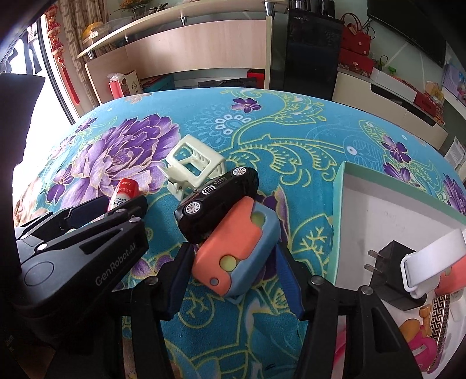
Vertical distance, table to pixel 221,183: 3 centimeters
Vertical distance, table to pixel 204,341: 0 centimeters
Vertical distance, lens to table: 13 centimeters
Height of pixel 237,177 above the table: 3 centimeters
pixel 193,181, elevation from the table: 2 centimeters
